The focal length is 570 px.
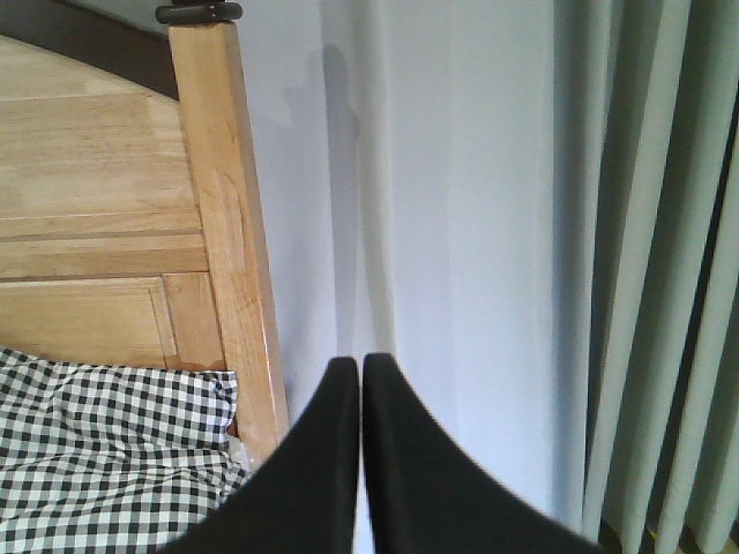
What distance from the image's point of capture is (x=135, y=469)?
65.5cm

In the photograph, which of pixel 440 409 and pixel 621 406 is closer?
pixel 440 409

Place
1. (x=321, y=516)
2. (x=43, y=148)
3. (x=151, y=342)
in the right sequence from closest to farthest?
1. (x=321, y=516)
2. (x=43, y=148)
3. (x=151, y=342)

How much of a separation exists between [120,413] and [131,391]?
0.029 metres

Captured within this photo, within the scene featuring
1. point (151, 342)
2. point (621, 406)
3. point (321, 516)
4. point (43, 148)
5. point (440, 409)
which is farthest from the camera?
point (621, 406)

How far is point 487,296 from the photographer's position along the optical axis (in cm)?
81.6

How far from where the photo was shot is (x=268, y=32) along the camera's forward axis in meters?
0.737

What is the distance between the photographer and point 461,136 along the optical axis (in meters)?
0.767

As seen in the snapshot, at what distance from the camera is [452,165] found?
30.61 inches

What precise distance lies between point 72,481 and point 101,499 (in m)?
0.043

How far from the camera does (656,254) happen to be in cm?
91.9

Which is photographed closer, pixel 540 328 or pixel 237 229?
pixel 237 229

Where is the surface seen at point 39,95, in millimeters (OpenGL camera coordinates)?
(-367, 182, -665)

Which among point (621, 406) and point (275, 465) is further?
point (621, 406)

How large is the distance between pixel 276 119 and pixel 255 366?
0.335 meters

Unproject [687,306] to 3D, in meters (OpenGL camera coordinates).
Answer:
(0.507, -0.083, -0.890)

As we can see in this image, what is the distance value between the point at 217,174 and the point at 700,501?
1054 mm

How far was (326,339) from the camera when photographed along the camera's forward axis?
0.971 m

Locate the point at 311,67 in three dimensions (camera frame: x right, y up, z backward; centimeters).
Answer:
(-6.2, 24.6, -76.1)

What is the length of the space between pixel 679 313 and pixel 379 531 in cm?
94.8

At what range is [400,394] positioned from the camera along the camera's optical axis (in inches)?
4.01

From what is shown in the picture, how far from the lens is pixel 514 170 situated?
764mm

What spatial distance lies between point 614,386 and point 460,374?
290 millimetres
